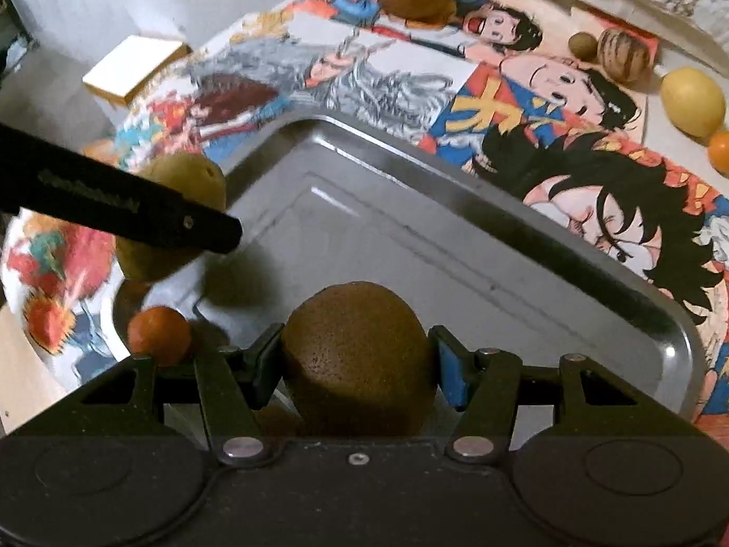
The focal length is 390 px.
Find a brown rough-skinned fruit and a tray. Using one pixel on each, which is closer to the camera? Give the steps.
Brown rough-skinned fruit: pixel (358, 357), depth ≈ 10.7 cm
Tray: pixel (332, 200), depth ≈ 23.3 cm
Compare the depths: 10.7 < 23.3
Answer: brown rough-skinned fruit
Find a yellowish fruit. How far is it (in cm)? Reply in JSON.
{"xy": [679, 99], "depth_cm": 21.6}
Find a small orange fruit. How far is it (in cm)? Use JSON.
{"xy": [160, 331], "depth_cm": 17.4}
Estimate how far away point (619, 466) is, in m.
0.043
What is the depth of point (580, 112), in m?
0.254
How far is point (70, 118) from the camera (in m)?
1.600
